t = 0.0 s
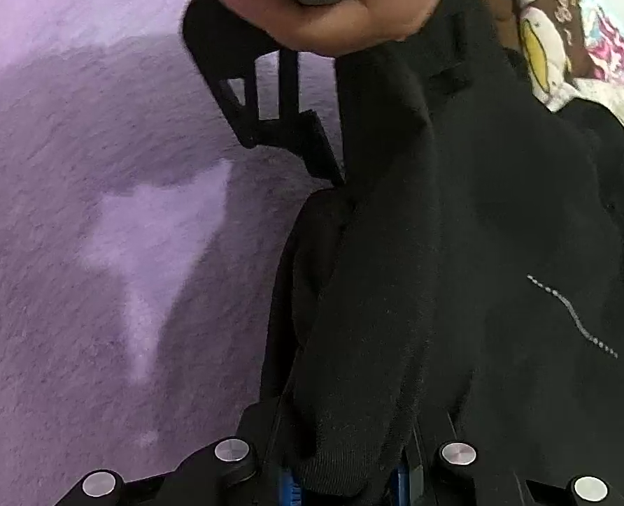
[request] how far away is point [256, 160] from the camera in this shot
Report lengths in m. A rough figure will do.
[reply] 0.22 m
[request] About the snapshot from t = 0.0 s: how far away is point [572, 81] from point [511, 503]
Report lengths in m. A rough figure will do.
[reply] 0.73 m
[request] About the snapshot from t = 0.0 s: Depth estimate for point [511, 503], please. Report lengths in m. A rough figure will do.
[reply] 0.06 m
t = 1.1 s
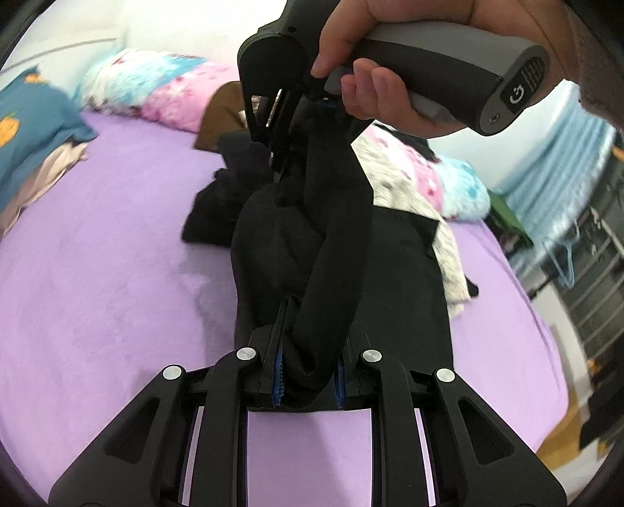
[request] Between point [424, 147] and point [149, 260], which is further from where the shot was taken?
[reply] point [424, 147]
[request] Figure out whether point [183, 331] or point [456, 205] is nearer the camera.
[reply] point [183, 331]
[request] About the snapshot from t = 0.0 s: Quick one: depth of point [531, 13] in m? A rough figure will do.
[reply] 0.53 m
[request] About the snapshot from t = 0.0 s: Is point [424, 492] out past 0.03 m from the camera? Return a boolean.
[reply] true
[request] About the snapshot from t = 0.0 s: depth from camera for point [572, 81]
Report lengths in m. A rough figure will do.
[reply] 0.58 m
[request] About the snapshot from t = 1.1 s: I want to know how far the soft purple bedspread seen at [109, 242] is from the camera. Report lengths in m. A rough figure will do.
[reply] 0.30 m
